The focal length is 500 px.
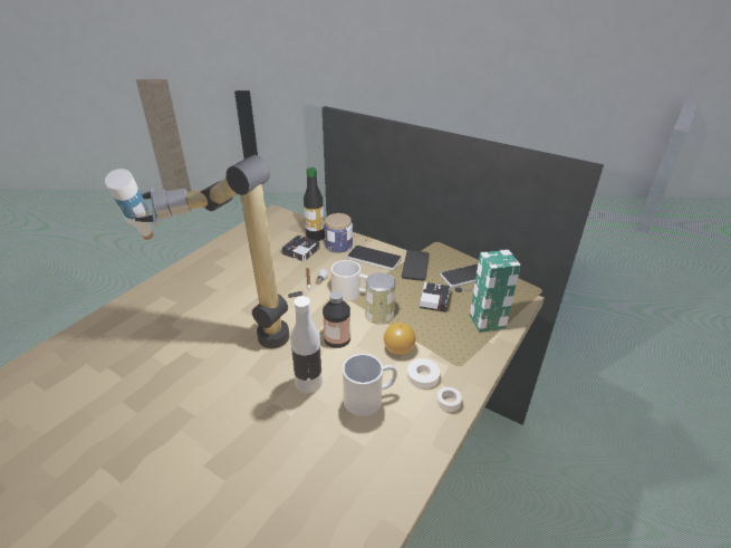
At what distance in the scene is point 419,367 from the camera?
3.665 feet

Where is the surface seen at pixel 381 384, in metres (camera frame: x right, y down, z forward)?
(0.031, 0.222, 1.002)

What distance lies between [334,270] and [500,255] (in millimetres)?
433

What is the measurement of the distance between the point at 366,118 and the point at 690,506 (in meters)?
1.80

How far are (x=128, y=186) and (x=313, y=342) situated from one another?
1.861ft

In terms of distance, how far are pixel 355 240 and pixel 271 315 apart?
1.727 ft

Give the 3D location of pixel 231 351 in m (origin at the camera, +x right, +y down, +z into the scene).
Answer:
(-0.318, 0.182, 1.169)

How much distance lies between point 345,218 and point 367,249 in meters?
0.12

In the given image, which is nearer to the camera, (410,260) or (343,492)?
(343,492)

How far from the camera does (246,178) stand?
0.92m

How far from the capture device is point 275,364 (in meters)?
1.14

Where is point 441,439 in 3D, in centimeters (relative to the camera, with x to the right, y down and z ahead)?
(14.9, 32.4, 98.1)

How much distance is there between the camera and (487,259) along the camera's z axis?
1142 mm

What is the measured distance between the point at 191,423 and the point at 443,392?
52.5 cm

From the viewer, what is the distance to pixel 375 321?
124.7cm

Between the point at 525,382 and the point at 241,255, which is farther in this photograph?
the point at 525,382

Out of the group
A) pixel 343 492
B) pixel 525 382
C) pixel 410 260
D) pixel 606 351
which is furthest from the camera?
pixel 606 351

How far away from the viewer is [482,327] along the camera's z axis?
1220 millimetres

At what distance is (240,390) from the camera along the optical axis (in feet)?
3.52

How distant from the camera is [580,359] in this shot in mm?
2400

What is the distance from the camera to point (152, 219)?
1207mm

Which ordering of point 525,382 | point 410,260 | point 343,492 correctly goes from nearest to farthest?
point 343,492 < point 410,260 < point 525,382

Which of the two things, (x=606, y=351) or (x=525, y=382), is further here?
(x=606, y=351)
